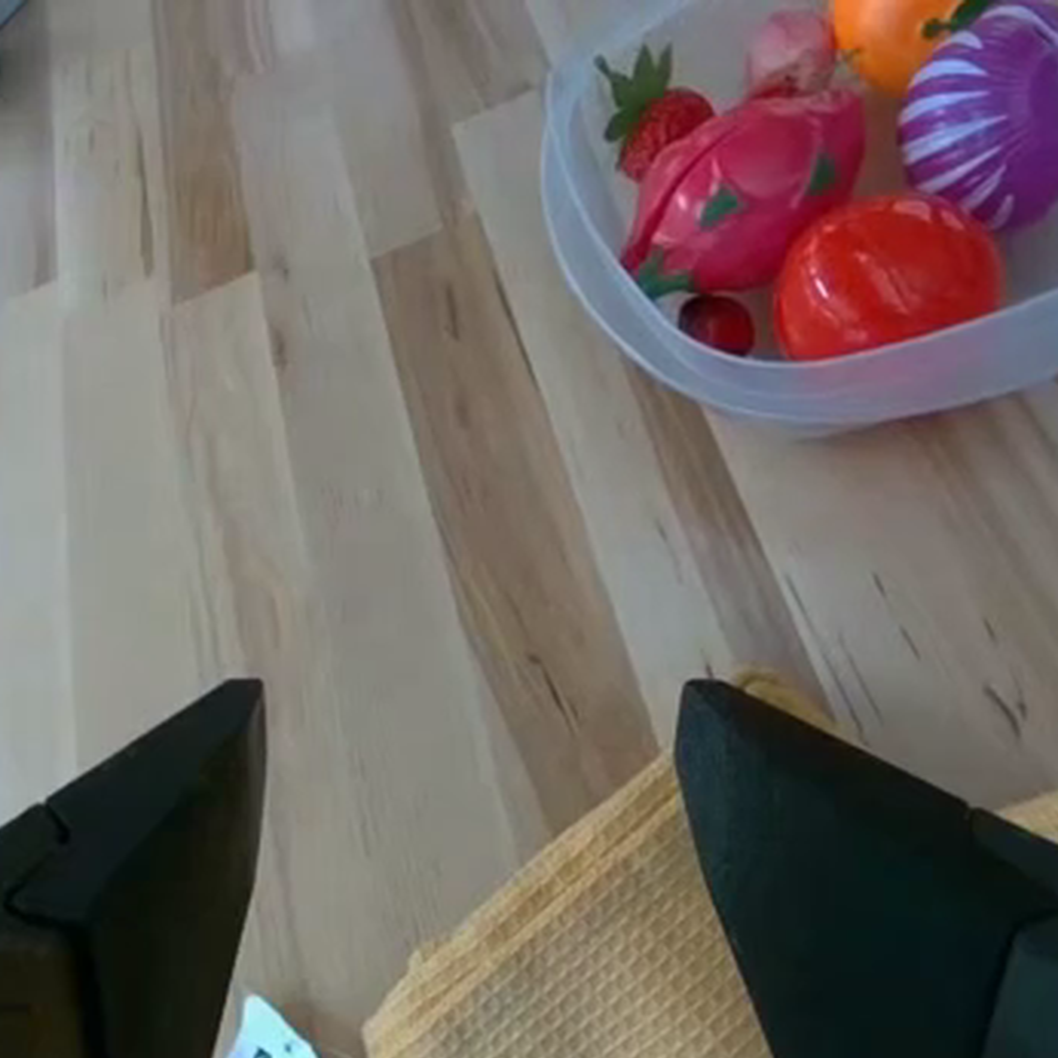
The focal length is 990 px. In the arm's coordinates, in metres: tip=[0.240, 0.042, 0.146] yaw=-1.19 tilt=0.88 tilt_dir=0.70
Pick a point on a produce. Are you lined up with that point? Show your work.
Produce: at (769, 178)
Going straight down, the gripper lands at: (654, 892)
Offset right in the picture ≈ 0.053 m
Offset up in the picture ≈ 0.187 m
Picture right, in the arm's axes = (cos(yaw), sin(yaw)) = (cos(-1.19), sin(-1.19)) = (0.372, -0.928)
Picture up, in the arm's axes = (-sin(yaw), cos(yaw)) = (0.928, 0.372)
Move = offset right × picture right + offset up × picture up = 0.053 × (0.372, -0.928) + 0.187 × (0.928, 0.372) = (0.193, 0.020) m
Goal = tip + move = (0.240, 0.042) + (0.193, 0.020) = (0.433, 0.062) m
Length of the move = √(0.193² + 0.020²) = 0.194 m
Lined up (within 0.02 m)? 0.194 ≥ 0.02, so no
